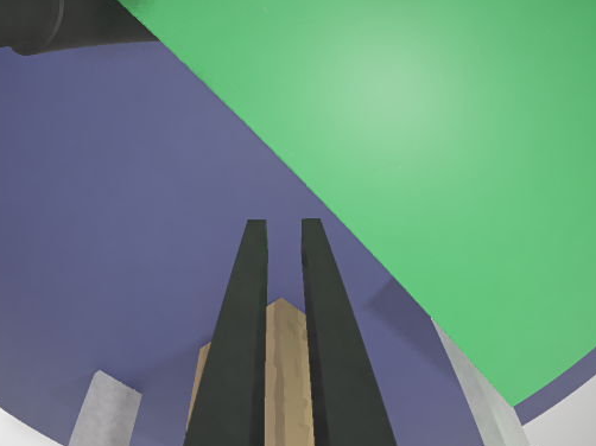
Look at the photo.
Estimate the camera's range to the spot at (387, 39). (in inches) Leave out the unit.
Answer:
10.2
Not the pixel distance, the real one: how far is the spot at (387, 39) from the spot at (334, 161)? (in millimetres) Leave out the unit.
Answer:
130
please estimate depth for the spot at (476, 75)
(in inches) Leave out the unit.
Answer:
10.9
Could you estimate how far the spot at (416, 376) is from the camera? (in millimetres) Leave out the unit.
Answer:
1699
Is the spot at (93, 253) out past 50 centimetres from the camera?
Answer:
yes
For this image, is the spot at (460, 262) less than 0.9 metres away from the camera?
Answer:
yes
